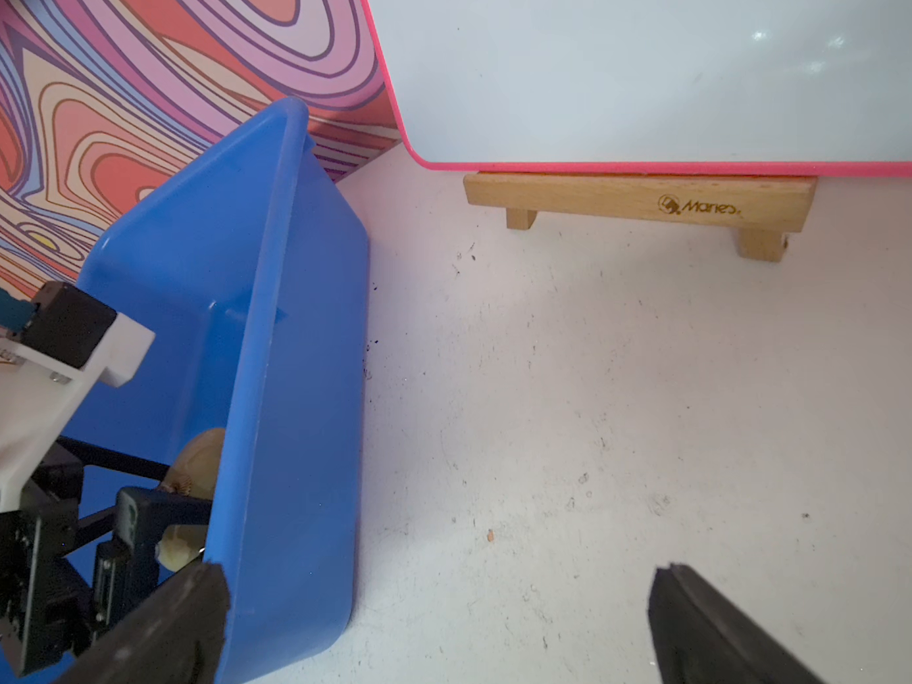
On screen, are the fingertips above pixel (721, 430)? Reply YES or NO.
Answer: NO.
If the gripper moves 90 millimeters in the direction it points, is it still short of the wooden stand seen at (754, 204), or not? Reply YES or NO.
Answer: YES.
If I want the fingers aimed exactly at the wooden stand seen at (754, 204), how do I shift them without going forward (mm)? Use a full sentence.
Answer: The lateral and vertical move bringing the gripper in line with the wooden stand seen at (754, 204) is 142 millimeters to the right and 48 millimeters up.
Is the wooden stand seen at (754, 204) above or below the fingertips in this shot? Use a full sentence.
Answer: The wooden stand seen at (754, 204) appears above the fingertips in the shot.
